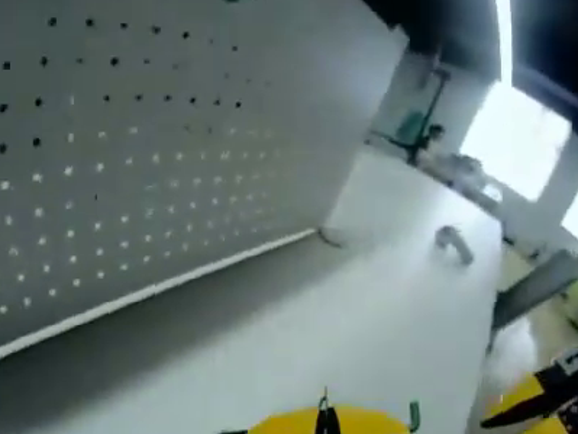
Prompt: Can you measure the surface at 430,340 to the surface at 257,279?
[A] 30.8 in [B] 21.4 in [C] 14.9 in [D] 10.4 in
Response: [D] 10.4 in

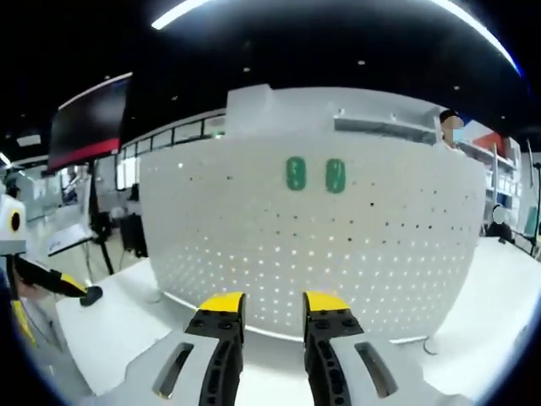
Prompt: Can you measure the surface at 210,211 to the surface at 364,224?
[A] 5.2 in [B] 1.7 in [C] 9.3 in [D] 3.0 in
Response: [C] 9.3 in

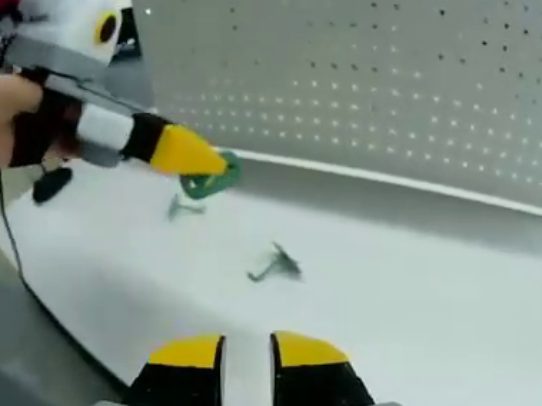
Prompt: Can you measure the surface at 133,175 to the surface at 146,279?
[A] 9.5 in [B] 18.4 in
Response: [A] 9.5 in

